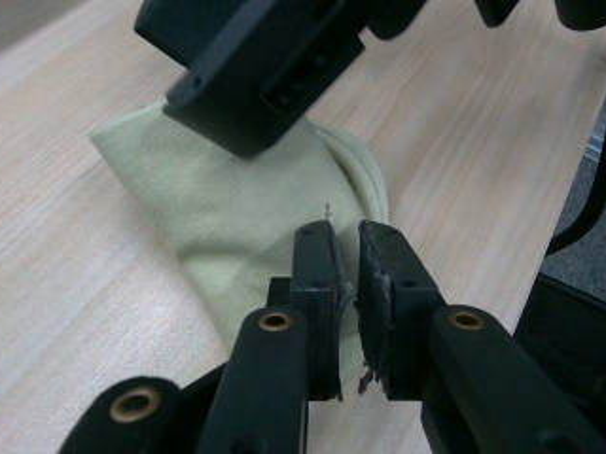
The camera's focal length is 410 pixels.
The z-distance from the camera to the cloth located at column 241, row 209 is 0.10 m.
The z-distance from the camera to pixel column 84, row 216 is 0.13 m.
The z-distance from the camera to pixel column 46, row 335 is 0.12 m.
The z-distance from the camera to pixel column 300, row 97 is 0.09 m.
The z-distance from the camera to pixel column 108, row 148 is 0.09 m.
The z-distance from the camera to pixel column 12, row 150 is 0.14 m.
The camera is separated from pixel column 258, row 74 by 0.09 m.
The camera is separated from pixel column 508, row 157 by 0.16 m.
